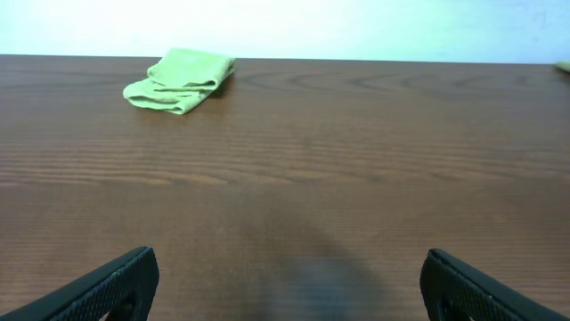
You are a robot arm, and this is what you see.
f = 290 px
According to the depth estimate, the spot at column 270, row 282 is 24.2 cm from the camera.
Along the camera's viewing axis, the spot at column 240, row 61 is 57.3 cm out.
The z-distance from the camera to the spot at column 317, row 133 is 40.5 cm.
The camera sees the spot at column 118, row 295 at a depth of 7.5 cm.
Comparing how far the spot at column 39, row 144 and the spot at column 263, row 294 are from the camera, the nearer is the spot at column 263, row 294.
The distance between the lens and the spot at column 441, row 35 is 60.3 cm.
